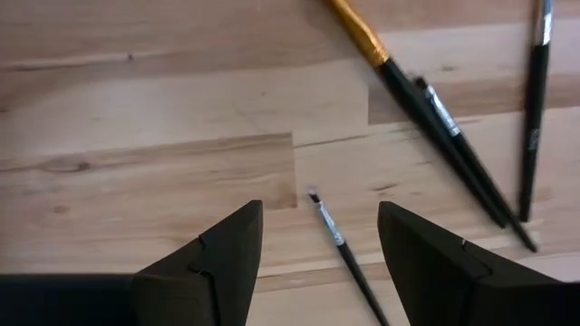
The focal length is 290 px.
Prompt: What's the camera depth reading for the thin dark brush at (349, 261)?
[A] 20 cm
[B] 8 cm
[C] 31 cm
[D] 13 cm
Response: A

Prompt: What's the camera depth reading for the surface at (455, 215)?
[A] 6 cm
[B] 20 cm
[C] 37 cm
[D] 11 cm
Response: B

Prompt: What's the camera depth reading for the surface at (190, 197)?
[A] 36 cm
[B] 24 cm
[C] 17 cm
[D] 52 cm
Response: C

